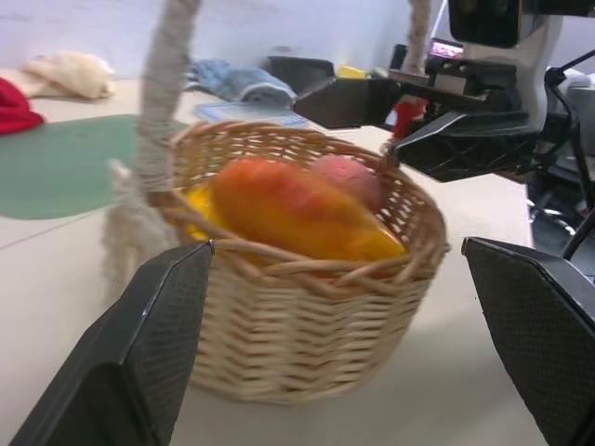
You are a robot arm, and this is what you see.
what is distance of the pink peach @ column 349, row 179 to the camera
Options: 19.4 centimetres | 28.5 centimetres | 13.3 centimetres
28.5 centimetres
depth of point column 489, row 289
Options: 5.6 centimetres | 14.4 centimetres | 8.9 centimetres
8.9 centimetres
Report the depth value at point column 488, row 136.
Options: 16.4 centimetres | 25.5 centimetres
16.4 centimetres
